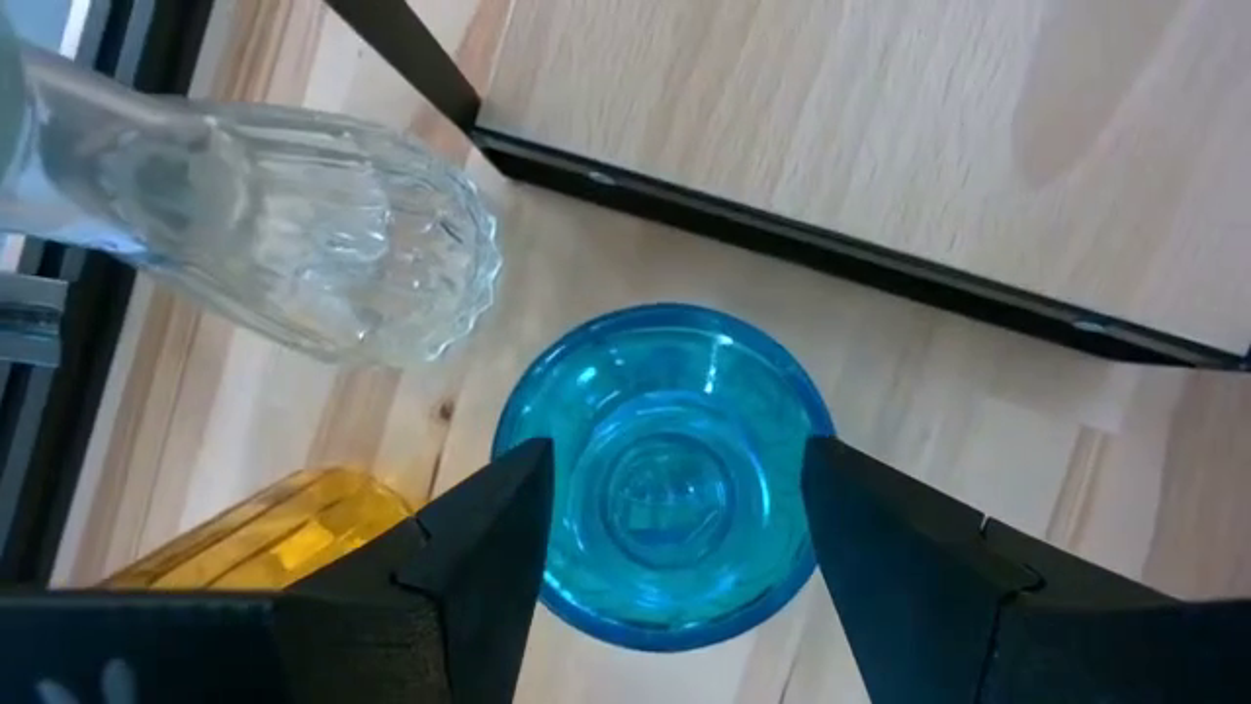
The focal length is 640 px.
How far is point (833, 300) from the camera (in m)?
0.198
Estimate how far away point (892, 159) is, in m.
0.153
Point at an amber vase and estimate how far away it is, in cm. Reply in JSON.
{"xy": [266, 530], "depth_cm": 15.5}
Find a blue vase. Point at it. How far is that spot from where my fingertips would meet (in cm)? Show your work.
Where the fingertips would meet: at (688, 467), depth ≈ 11.0 cm
Blue vase: at (665, 470), depth ≈ 12.4 cm
Ahead = object depth − fingertip depth = 12.4 − 11.0 = 1.4 cm
Right of the fingertips ≈ -0.3 cm
Down from the fingertips ≈ 0.3 cm
Total distance = √(ahead² + right² + down²) = √(1.4² + (-0.3)² + 0.3²) = 1.5 cm
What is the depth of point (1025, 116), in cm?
15.2
